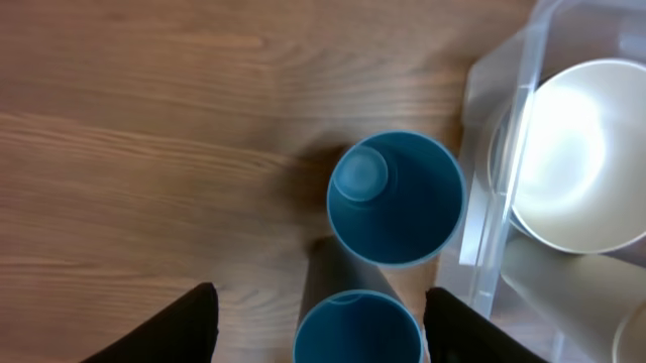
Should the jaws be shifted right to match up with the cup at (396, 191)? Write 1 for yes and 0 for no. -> 1
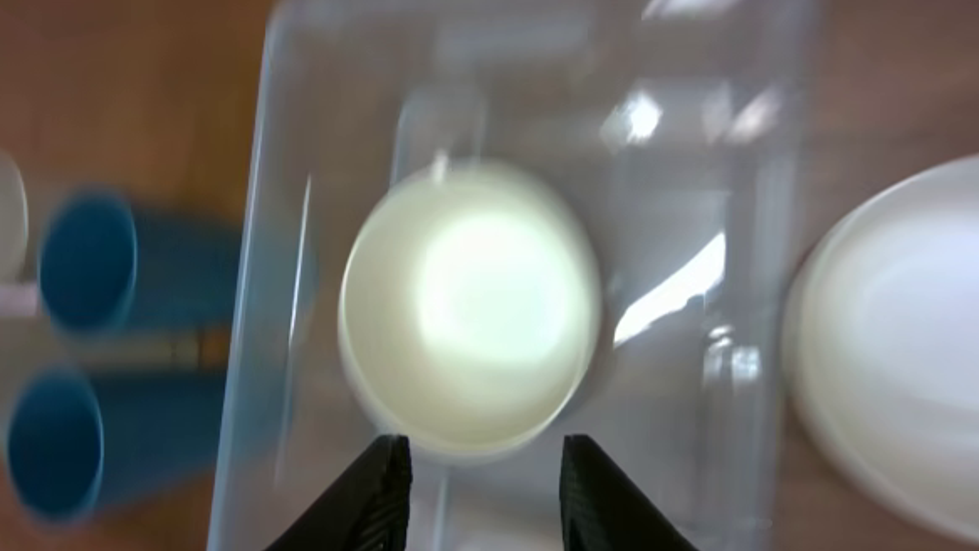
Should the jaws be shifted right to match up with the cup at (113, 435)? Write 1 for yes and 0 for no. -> 0
